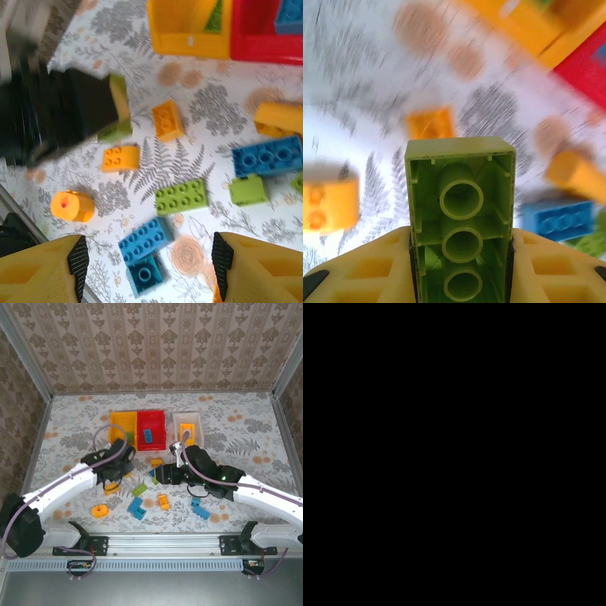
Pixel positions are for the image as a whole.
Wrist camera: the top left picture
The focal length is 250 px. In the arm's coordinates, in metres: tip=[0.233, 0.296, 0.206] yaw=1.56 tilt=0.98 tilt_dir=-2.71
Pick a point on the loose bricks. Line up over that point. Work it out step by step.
Loose bricks: pixel (182, 196)
Spot straight below the gripper: (253, 250)
Error right in the image ≈ -0.068 m
Error up in the image ≈ 0.062 m
Image right, in the arm's axes = (cos(yaw), sin(yaw)) = (cos(1.56), sin(1.56)) = (0.011, 1.000)
Image up, in the arm's axes = (-sin(yaw), cos(yaw)) = (-1.000, 0.011)
Move = error right × image right + error up × image up = -0.068 × (0.011, 1.000) + 0.062 × (-1.000, 0.011) = (-0.063, -0.067) m
Target = tip + move = (0.233, 0.296) + (-0.063, -0.067) = (0.170, 0.229) m
Distance to move = √((-0.063)² + (-0.067)²) = 0.092 m
Lined up before the move (within 0.02 m)? 0.092 ≥ 0.02, so no
